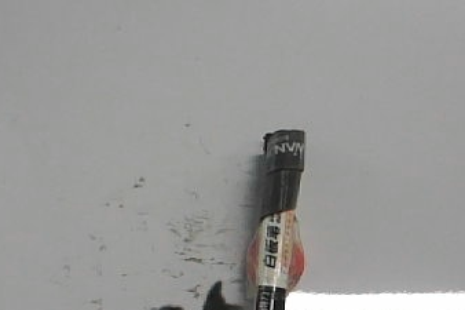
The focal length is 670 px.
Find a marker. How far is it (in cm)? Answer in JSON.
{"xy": [275, 258], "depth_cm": 32.8}
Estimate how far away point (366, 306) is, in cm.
34.9
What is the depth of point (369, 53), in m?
0.378
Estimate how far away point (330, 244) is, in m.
0.356
